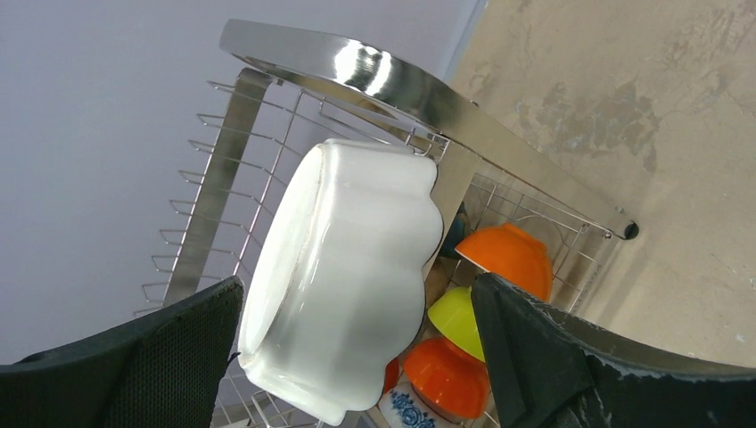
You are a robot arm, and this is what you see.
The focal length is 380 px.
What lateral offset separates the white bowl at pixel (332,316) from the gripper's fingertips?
Approximately 11 millimeters to the left.
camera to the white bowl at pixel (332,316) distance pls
139 millimeters, roughly.
